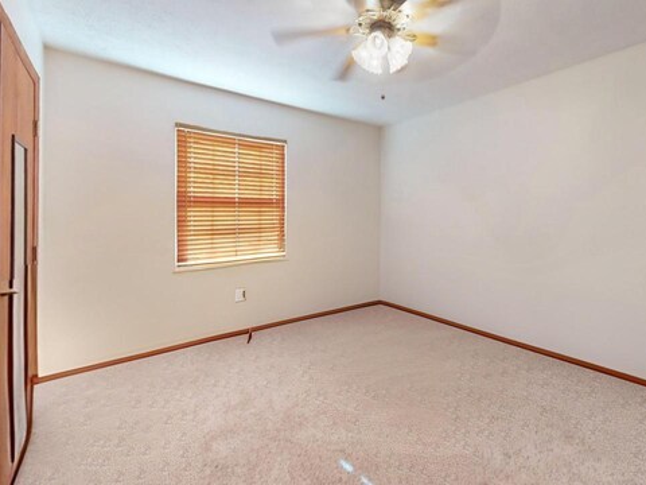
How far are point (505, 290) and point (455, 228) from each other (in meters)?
0.84

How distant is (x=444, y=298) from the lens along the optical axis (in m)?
3.76

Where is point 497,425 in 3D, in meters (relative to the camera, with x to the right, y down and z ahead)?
(1.04, 1.08, 1.91)

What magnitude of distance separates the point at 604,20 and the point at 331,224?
301 centimetres

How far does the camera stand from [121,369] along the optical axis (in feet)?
9.42

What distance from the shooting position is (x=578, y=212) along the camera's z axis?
255 centimetres

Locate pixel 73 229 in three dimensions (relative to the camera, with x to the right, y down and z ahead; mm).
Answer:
(-1832, -97, 2814)

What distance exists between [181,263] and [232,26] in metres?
2.00

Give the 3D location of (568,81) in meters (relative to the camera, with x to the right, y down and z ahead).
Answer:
(2.00, -1.31, 2.55)

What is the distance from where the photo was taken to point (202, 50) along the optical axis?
8.41ft

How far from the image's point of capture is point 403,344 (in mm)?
3212

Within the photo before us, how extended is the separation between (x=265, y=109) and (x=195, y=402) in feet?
8.95

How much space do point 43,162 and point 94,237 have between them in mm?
605

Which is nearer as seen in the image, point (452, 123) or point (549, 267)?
point (549, 267)

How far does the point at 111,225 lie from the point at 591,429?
3613mm

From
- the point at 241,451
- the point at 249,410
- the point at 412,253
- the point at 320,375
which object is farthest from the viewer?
the point at 412,253

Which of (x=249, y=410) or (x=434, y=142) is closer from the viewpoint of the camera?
(x=249, y=410)

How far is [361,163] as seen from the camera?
4356 millimetres

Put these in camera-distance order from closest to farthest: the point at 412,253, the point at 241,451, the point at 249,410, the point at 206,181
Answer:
the point at 241,451 < the point at 249,410 < the point at 206,181 < the point at 412,253

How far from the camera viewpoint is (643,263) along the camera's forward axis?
86.0 inches

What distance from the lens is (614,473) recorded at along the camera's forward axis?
1486 millimetres

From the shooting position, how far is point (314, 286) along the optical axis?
4098 mm

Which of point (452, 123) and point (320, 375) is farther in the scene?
point (452, 123)
